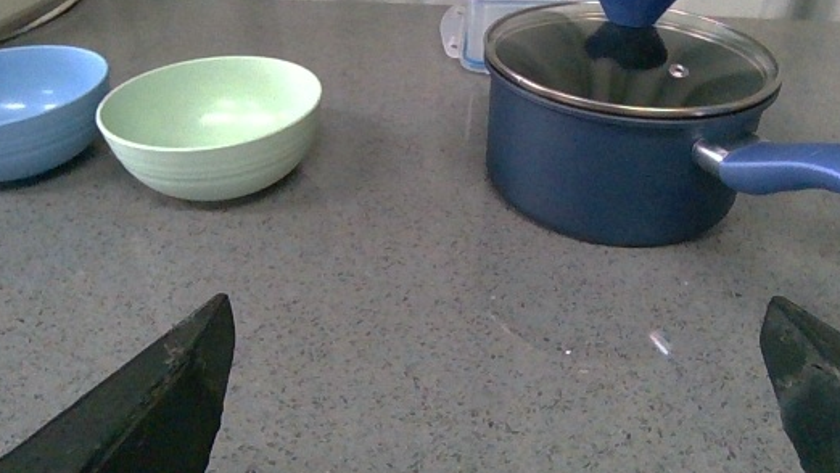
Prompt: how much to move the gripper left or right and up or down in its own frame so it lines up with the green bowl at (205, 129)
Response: 17.2cm to the left, then 13.4cm down

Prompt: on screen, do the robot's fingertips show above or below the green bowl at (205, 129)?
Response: below

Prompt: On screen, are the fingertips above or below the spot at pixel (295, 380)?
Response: above

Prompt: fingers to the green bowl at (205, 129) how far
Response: roughly 39.7cm

